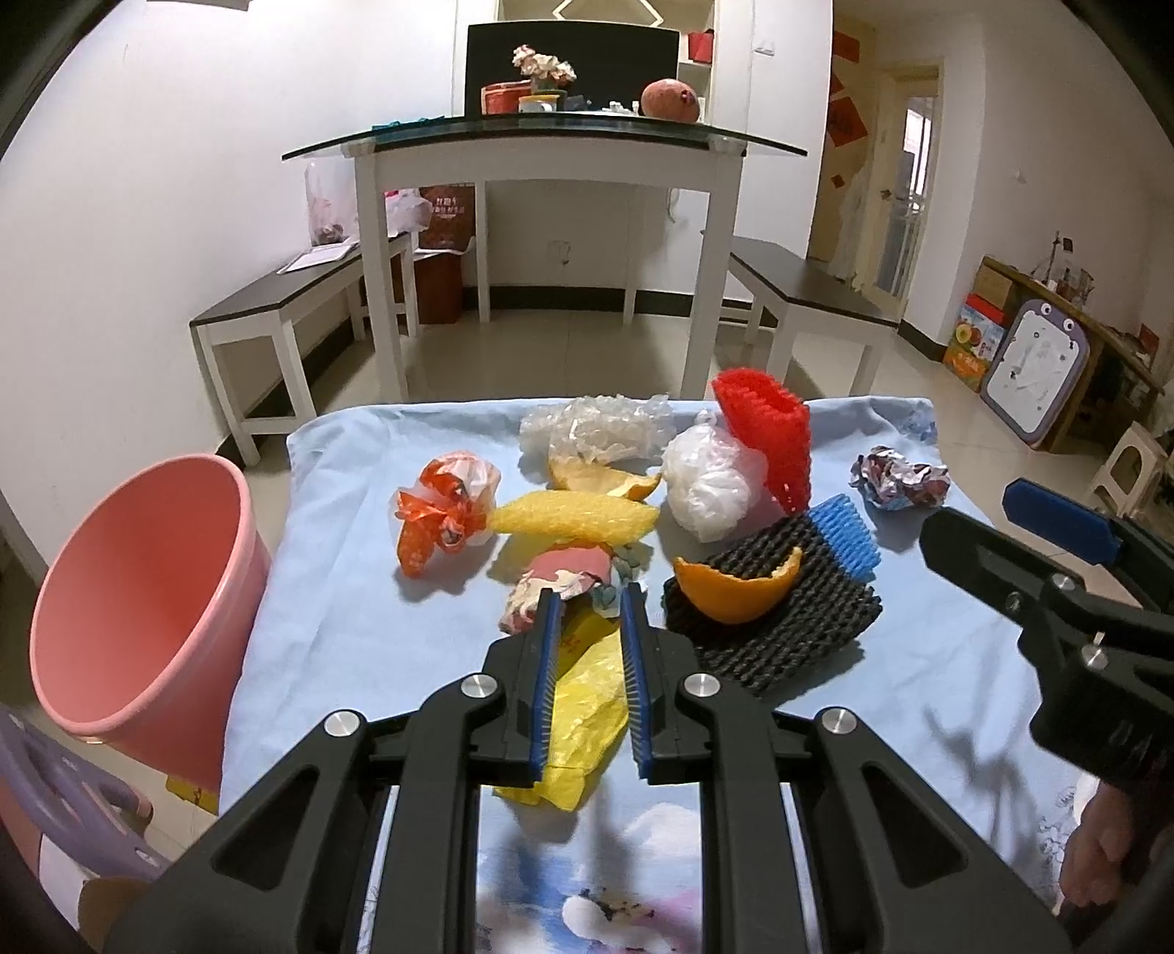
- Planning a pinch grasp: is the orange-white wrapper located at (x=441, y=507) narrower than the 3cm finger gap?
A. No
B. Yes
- A. No
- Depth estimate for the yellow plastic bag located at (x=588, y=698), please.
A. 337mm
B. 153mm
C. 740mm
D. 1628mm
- B. 153mm
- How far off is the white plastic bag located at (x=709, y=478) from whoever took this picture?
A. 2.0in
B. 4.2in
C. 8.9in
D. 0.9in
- C. 8.9in
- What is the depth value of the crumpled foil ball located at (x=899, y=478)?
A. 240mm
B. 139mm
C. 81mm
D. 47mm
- A. 240mm
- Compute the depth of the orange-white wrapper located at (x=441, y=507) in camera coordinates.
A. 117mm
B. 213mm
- B. 213mm
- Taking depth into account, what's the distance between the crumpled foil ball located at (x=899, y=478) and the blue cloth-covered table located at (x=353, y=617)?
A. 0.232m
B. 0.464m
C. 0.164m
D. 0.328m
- D. 0.328m
